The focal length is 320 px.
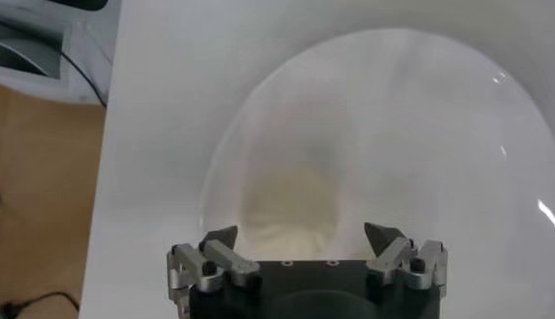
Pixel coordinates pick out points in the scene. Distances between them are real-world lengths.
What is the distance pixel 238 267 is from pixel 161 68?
0.596 ft

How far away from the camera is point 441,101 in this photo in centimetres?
26.5

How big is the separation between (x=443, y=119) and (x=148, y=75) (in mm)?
252

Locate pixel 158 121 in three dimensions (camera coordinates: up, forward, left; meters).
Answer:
(0.031, 0.261, 0.097)

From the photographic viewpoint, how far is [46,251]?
40.50 inches

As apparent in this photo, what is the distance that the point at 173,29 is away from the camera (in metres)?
0.258

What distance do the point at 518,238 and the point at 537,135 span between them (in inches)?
3.63

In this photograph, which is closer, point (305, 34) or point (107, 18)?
point (305, 34)

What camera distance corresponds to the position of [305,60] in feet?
0.783

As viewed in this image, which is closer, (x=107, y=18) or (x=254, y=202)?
(x=254, y=202)

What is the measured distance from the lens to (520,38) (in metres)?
0.277

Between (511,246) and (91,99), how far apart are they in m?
0.914

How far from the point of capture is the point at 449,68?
0.828ft

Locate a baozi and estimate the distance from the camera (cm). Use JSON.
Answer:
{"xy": [290, 208], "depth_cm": 26.7}

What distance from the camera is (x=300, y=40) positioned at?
265mm

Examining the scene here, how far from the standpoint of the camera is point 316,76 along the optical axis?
24.6cm

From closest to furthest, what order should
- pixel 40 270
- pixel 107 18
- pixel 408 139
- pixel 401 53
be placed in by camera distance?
pixel 401 53, pixel 408 139, pixel 107 18, pixel 40 270

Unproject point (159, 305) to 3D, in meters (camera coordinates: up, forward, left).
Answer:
(-0.123, 0.269, 0.100)
